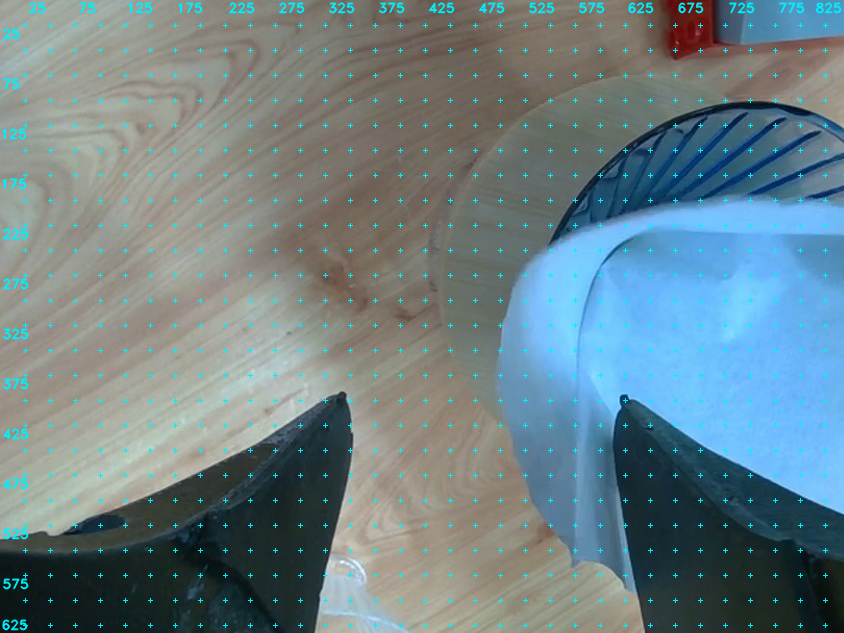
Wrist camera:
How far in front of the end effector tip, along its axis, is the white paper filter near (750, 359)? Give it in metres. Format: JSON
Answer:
{"value_m": 0.012}
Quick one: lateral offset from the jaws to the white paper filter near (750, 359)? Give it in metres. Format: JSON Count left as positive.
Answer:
{"left_m": -0.068}
